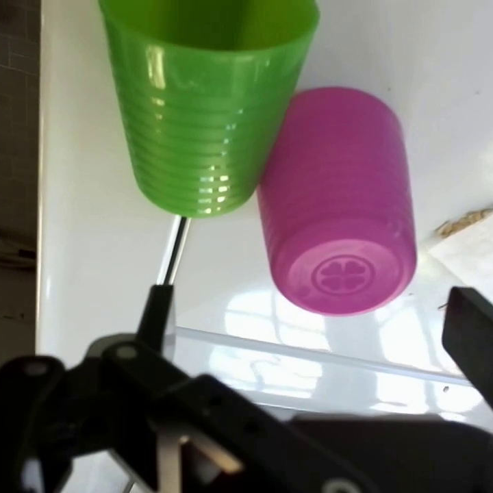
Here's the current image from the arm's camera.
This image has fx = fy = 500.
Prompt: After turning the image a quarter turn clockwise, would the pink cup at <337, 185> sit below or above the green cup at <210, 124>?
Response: below

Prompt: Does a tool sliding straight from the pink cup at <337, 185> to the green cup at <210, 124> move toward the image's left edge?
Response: yes

